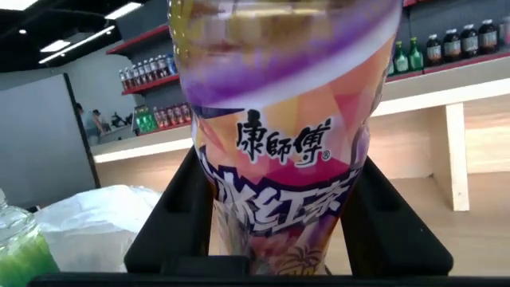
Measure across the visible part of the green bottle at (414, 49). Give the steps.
Actual span ≈ 21.5 cm
Edges: (414, 37), (416, 70)
Span in pixels = √((416 - 414)² + (70 - 37)²) = 33 px
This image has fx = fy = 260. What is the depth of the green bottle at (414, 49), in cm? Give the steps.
Depth = focal length × actual span / span in pixels = 260 × 21.5 / 33 = 169.4 cm
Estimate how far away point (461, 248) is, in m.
0.309
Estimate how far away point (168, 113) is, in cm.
216.2
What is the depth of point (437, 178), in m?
0.427
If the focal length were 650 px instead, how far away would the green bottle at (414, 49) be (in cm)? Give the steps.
Depth = focal length × actual span / span in pixels = 650 × 21.5 / 33 = 423.5 cm
